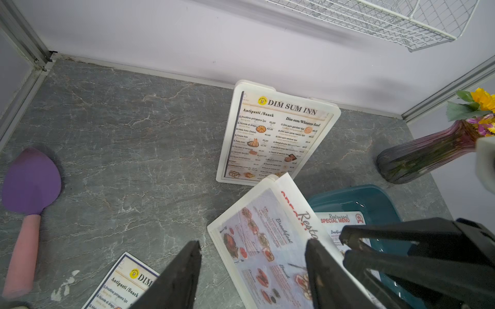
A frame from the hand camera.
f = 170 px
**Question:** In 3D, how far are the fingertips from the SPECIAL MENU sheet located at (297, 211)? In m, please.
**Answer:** 0.089 meters

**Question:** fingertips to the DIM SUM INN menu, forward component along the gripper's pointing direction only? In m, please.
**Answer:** 0.214 meters

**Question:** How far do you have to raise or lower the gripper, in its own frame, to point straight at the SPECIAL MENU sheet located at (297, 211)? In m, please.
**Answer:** down by 0.038 meters

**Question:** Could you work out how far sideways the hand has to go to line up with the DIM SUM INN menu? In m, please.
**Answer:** right by 0.040 meters

